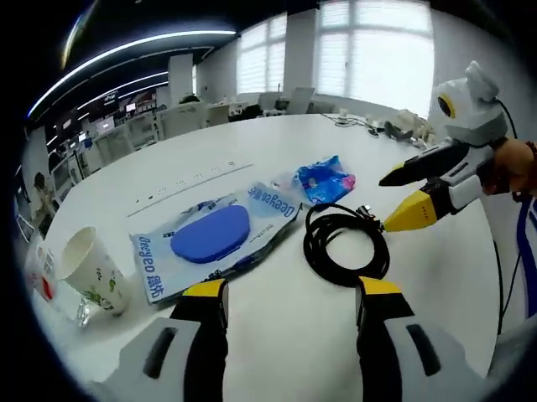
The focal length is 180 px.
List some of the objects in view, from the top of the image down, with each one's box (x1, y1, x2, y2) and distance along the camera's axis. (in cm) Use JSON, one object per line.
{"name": "blue plastic snack bag", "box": [296, 156, 356, 205], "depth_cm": 31.4}
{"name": "wet wipes package", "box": [130, 183, 300, 304], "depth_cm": 14.8}
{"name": "coiled black cable", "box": [303, 203, 390, 287], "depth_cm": 20.9}

